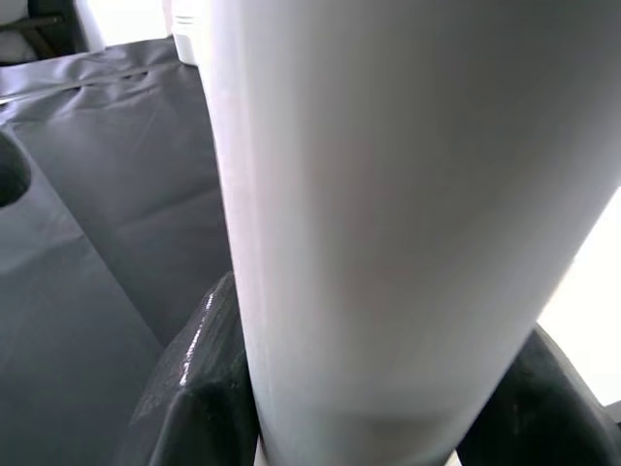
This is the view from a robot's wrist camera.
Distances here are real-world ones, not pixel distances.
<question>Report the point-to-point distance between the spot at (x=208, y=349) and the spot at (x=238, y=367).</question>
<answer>About 0.5 centimeters.</answer>
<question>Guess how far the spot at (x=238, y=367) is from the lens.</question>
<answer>About 5.8 centimeters.</answer>
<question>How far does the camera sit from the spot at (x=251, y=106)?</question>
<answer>About 4.6 centimeters.</answer>
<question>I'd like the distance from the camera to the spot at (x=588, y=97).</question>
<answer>About 3.8 centimeters.</answer>
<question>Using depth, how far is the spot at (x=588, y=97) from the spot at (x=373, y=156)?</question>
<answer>About 2.2 centimeters.</answer>
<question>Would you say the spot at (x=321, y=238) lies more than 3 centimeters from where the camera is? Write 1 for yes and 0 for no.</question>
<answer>1</answer>
